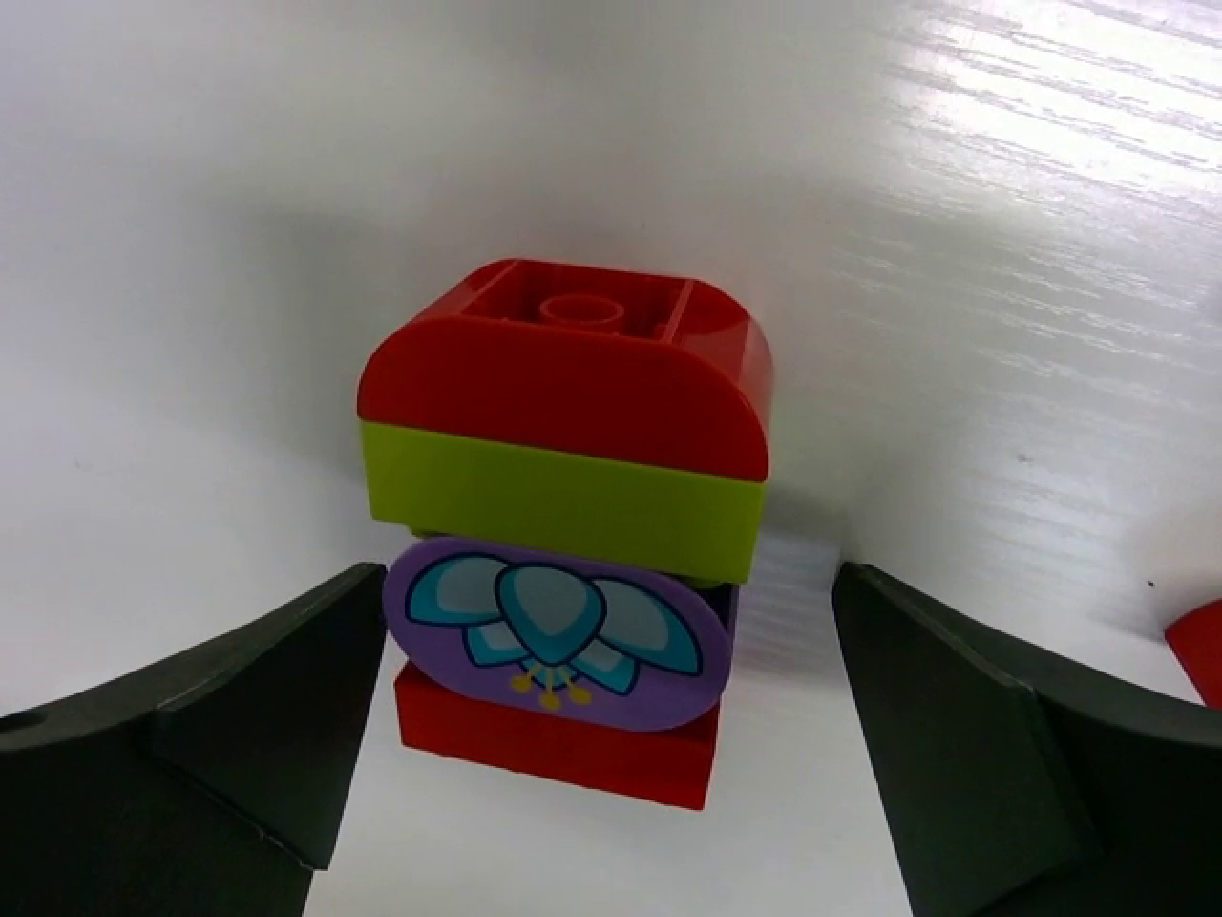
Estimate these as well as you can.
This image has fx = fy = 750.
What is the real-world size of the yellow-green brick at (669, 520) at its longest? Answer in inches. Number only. 2.4
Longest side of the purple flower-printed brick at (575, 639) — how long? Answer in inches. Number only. 2.4
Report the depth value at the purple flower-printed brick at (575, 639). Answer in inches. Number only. 5.1
